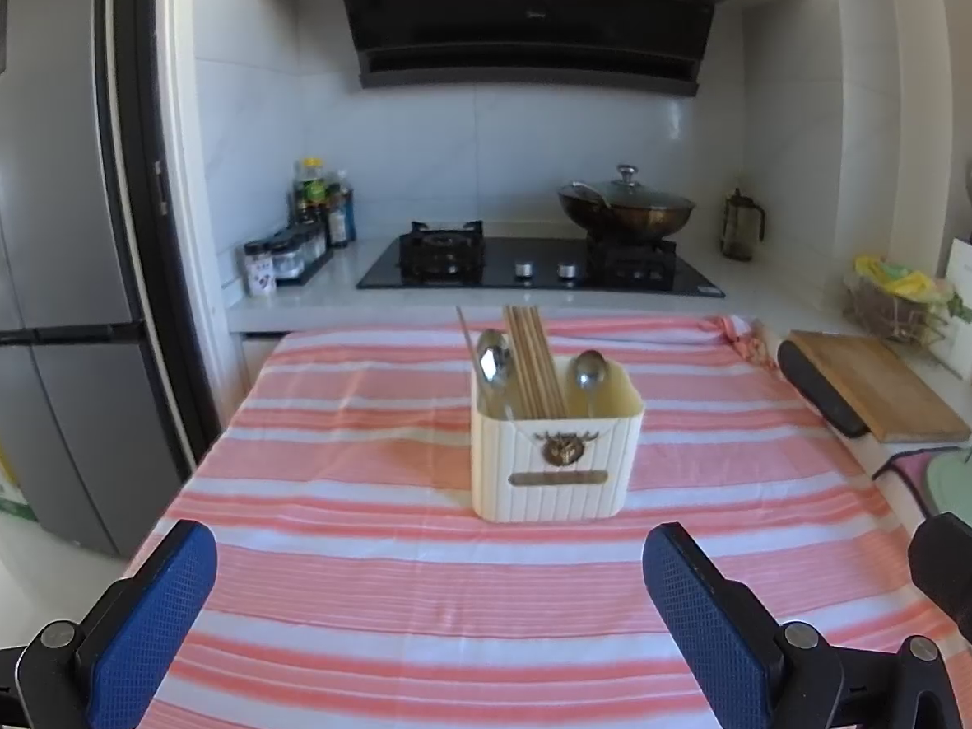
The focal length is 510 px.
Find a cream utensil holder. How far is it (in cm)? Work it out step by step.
Position in the image: (535, 469)
Opposite edges: (471, 439), (638, 439)
Span in the image = 638 - 471 = 167 px
Physical span ~ 15.9 cm
Distance from the camera = focal length * physical span / span in the image = 510 * 15.9 / 167 = 48.6 cm
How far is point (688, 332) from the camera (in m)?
0.82
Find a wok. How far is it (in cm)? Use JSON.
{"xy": [630, 212], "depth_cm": 94.0}
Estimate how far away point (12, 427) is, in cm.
118.2
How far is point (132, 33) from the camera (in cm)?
62.6
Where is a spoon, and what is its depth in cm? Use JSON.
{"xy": [589, 365], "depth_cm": 54.0}
